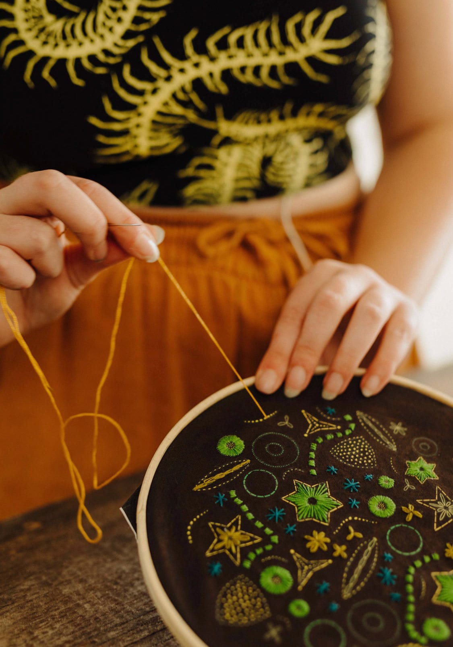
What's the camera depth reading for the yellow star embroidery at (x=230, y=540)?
It's about 309 millimeters away.
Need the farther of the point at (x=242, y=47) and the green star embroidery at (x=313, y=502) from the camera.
The point at (x=242, y=47) is further away.
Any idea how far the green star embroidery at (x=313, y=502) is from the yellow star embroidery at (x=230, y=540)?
The distance is about 55 millimeters.
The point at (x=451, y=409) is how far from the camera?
Approximately 389 millimeters.
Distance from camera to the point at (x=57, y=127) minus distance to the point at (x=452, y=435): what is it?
Roughly 83 millimeters farther from the camera.
